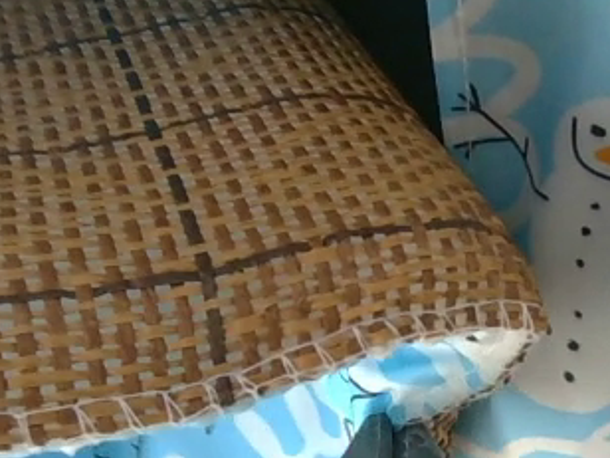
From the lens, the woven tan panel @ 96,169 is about 0.118 m away.
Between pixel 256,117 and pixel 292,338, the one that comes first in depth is pixel 292,338.
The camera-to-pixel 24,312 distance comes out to 0.101 m.
